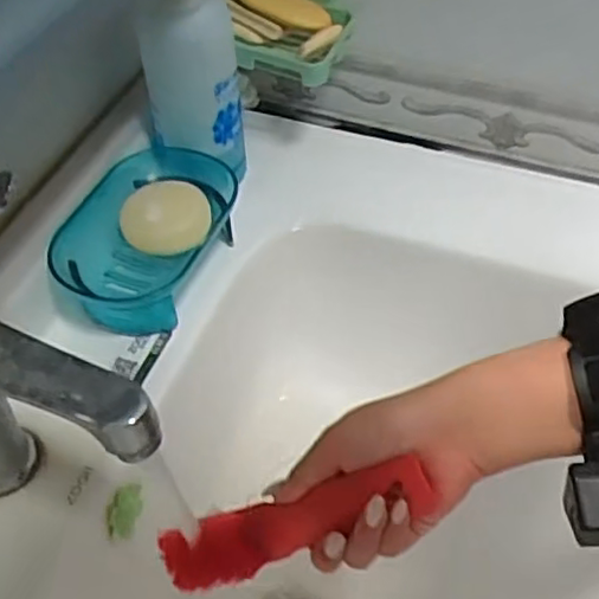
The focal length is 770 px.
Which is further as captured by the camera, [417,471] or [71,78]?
[71,78]

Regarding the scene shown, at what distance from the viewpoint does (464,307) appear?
63.1cm

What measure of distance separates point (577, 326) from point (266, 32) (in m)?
0.38

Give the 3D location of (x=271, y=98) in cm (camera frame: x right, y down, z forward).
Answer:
(-2.6, -19.1, 73.2)

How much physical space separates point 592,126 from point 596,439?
0.36m

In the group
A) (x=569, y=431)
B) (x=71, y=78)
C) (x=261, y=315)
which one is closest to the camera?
(x=569, y=431)

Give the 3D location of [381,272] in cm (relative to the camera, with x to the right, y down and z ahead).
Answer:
(6.6, -2.2, 62.1)

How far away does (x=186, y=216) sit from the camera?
56.7 centimetres

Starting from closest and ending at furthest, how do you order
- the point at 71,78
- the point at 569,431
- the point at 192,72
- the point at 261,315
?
the point at 569,431 → the point at 71,78 → the point at 192,72 → the point at 261,315

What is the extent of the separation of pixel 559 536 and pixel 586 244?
0.26 m

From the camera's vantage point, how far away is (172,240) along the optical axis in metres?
0.56

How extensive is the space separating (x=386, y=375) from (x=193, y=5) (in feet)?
1.09

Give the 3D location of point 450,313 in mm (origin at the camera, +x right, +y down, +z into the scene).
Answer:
(125, 11, 633)

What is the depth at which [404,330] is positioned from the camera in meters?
0.65

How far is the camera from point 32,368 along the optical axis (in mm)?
370

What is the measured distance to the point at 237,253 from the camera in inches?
24.37

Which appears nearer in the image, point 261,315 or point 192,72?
point 192,72

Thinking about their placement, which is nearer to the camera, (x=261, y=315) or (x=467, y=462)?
(x=467, y=462)

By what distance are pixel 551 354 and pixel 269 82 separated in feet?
1.47

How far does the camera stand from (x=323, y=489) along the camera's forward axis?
40.0 cm

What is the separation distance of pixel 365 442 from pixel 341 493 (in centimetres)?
3.4

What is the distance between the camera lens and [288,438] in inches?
26.11

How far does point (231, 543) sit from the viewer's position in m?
0.43
